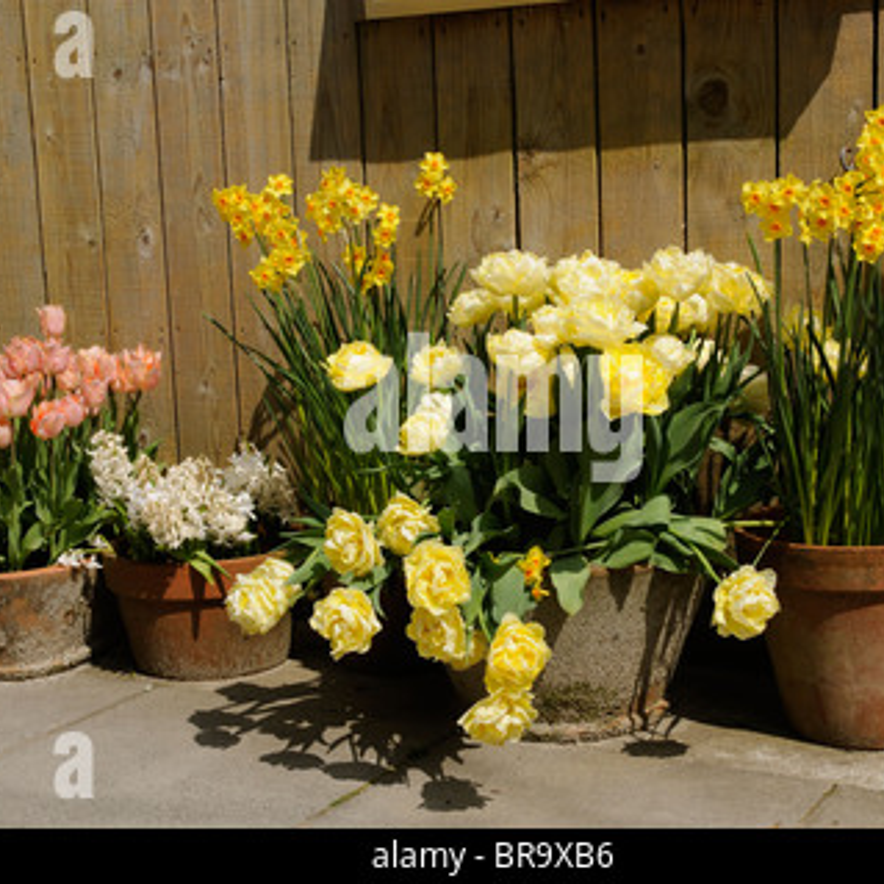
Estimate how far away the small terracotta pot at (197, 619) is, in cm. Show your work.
Opposite edges: (121, 619), (291, 618)
Actual size: about 36.2 cm
Size in the image = sqrt((291 - 121)^2 + (619 - 618)^2) = 170 px
Focal length: about 1300 px
Depth = focal length * actual size / size in the image = 1300 * 36.2 / 170 = 276.8 cm
